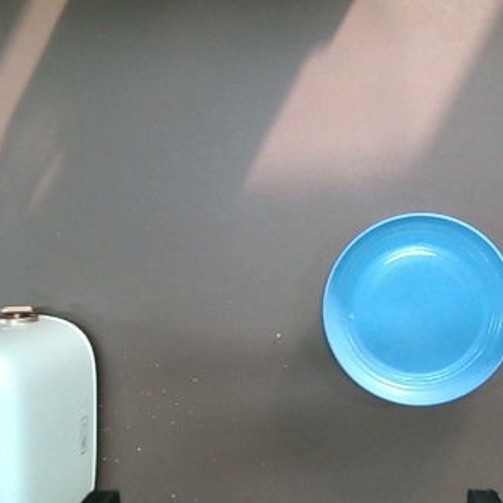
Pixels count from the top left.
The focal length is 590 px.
Prompt: Would you mind estimating how wide the blue plate is?
[A] 0.199m [B] 0.079m [C] 0.125m [D] 0.050m
Response: [A] 0.199m

Prompt: Which is the more faraway one, the blue plate or the toaster?
[A] the toaster [B] the blue plate
Response: [B] the blue plate

Prompt: Kindly provide the distance between the toaster at (0, 391) and the blue plate at (420, 293).
[A] 1.596m [B] 0.397m [C] 0.796m [D] 3.200m
Response: [B] 0.397m

